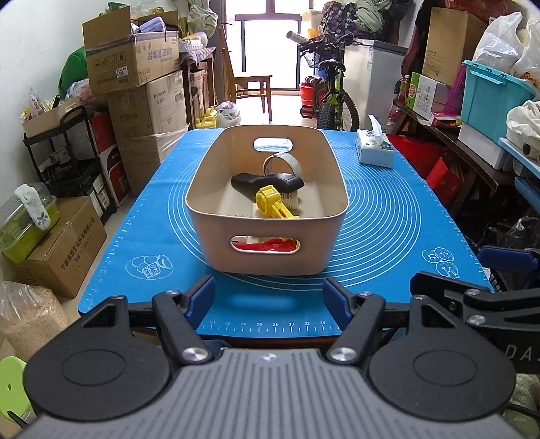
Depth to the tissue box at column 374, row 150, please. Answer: The camera is 58.6 centimeters from the tissue box at column 374, row 150.
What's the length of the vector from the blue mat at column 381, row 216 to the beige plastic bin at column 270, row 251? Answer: 26.4 centimeters or so.
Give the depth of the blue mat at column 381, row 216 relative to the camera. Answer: 45.6 centimeters from the camera.
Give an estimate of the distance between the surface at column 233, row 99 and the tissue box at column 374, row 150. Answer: Somewhere around 182.9 centimeters.
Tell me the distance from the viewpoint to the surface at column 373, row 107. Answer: The surface at column 373, row 107 sits about 150.9 centimeters away.
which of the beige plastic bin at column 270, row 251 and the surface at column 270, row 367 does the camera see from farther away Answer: That would be the beige plastic bin at column 270, row 251.
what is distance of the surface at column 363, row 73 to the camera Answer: The surface at column 363, row 73 sits about 147.8 centimeters away.
